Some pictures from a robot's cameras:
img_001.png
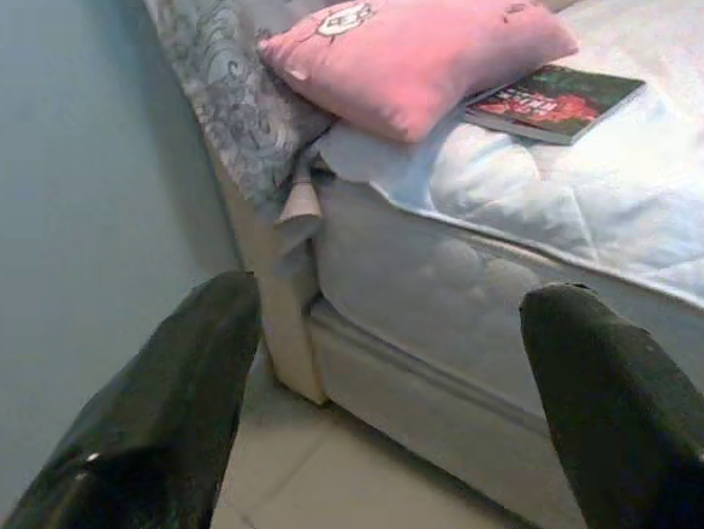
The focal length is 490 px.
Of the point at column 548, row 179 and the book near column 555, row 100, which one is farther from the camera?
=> the book near column 555, row 100
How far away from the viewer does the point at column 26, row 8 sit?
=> about 21.1 in
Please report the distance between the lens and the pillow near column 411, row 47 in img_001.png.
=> about 21.7 in
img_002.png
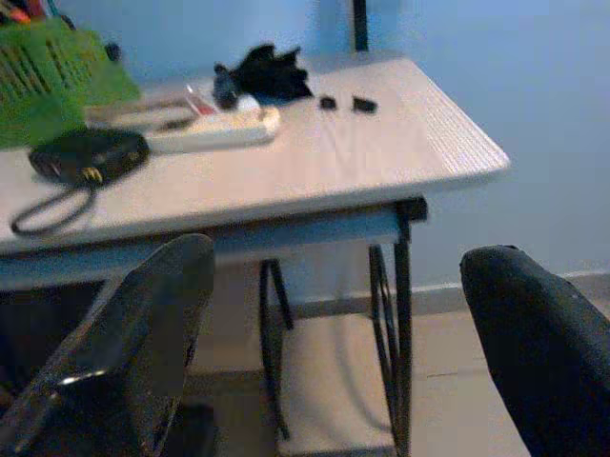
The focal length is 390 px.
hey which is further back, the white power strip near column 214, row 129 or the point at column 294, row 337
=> the point at column 294, row 337
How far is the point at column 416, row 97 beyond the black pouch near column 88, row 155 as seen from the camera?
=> about 2.8 in
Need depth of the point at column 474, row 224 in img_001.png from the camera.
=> about 21.5 in
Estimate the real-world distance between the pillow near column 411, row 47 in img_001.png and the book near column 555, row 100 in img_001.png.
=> about 7.5 in
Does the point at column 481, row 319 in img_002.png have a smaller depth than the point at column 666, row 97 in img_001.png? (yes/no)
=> yes
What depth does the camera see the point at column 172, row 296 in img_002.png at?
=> about 2.9 in
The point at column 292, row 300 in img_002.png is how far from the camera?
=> about 39.7 in
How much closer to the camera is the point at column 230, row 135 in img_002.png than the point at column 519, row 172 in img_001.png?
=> 6.3 in
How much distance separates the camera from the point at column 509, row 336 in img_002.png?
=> about 3.1 in
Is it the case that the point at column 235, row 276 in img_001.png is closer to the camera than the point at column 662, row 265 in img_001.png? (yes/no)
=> yes
